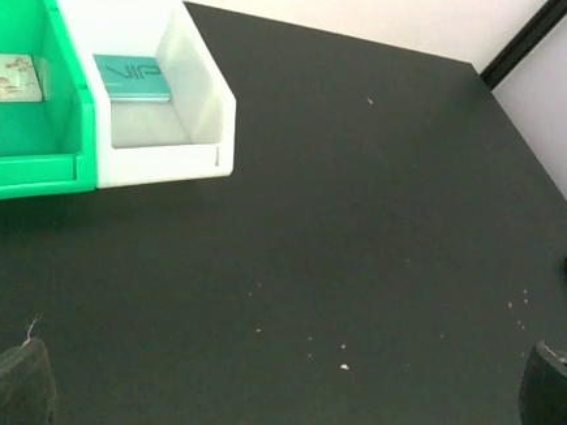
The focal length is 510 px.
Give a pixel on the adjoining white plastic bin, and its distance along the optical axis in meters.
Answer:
(203,124), 0.468 meters

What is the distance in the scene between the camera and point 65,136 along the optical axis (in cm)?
40.1

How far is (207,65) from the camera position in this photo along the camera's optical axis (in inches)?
17.93

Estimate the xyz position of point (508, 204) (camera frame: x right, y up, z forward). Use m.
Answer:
(0.304, 0.012, 0.686)

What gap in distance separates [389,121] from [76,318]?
470 millimetres

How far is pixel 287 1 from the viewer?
688mm

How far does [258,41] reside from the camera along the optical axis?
0.654 meters

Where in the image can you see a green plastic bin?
(63, 163)

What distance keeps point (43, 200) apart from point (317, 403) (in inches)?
10.42

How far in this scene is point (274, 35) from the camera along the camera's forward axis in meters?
0.678

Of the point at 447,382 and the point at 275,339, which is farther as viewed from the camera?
the point at 447,382

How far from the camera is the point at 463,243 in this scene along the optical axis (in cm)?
59.3

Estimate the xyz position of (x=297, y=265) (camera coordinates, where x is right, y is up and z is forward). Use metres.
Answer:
(0.013, -0.048, 0.469)

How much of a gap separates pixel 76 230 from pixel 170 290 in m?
0.086

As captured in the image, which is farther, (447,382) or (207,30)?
(207,30)

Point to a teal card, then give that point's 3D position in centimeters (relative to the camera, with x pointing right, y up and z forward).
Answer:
(132, 77), at (-14.9, 13.3, 50.1)

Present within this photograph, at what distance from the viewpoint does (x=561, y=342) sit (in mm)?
567

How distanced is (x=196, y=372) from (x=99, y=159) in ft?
0.566

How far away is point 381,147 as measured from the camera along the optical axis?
0.635 meters

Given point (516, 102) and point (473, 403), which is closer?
point (473, 403)
